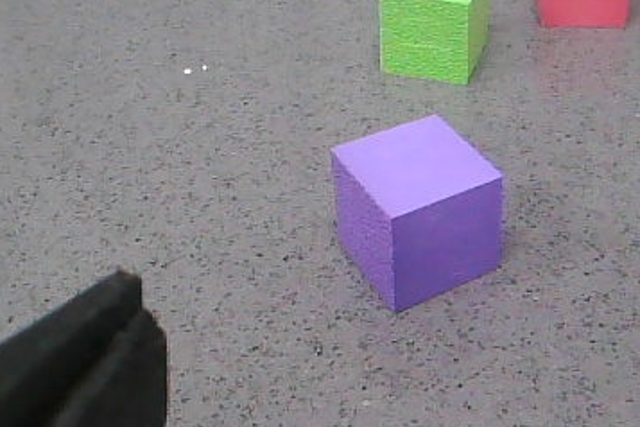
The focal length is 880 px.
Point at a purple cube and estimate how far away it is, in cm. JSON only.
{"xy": [416, 189], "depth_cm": 39.1}
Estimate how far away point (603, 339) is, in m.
0.399
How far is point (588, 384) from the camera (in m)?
0.379
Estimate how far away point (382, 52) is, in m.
0.579
